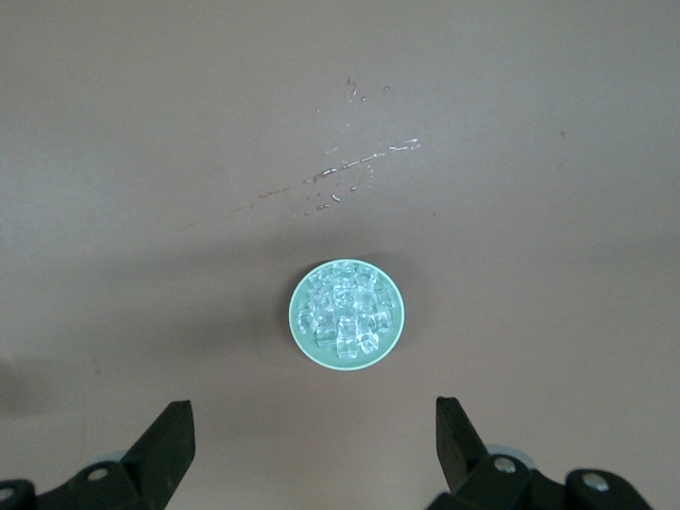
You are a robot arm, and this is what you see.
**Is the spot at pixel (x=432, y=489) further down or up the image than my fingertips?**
down

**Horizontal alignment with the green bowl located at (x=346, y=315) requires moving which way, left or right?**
right

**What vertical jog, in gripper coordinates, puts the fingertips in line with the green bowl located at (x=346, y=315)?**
2.0 inches down

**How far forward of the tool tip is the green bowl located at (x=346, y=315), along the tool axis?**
13.1 inches

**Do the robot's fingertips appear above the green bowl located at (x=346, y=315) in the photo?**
no

